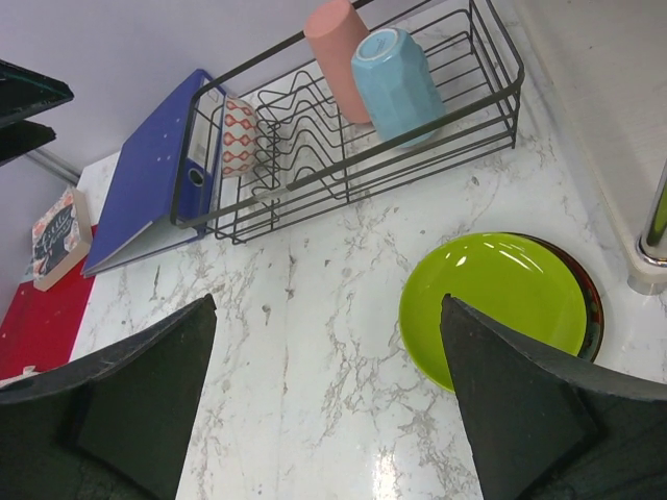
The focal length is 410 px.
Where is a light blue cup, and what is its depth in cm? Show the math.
Pixel: (397, 89)
Edges: (360, 95), (427, 66)
Span in the image = sqrt((427 - 360)^2 + (95 - 66)^2) = 73 px
Real span ≈ 7.5 cm
Depth = focal length * real span / span in the image = 410 * 7.5 / 73 = 42.1 cm
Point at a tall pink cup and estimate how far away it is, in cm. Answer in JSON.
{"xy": [335, 30], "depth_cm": 43.7}
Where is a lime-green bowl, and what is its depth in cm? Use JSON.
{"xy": [505, 275], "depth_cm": 36.7}
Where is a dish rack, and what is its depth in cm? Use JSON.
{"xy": [295, 109], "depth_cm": 65.7}
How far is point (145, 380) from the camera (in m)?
0.094
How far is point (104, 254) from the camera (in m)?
0.676
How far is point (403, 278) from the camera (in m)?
0.433
